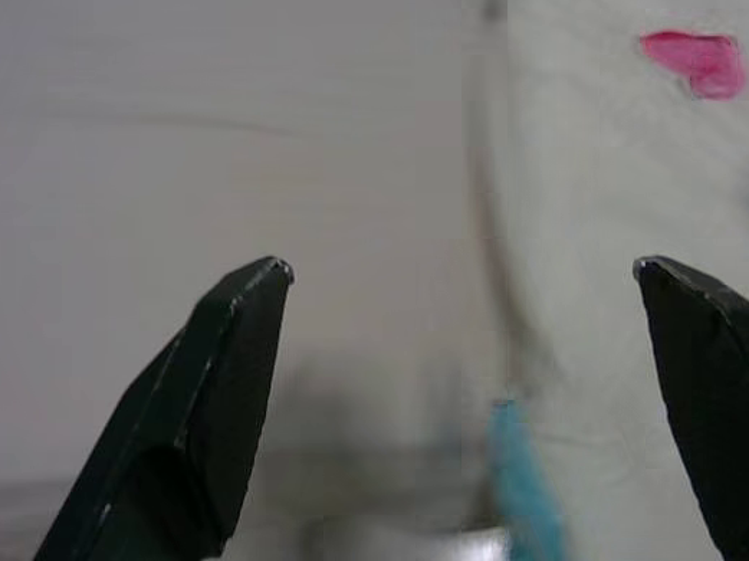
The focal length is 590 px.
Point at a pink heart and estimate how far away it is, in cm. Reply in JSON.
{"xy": [708, 61], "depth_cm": 37.7}
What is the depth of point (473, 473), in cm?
29.1
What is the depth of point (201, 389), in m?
0.070
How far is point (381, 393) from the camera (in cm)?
30.4
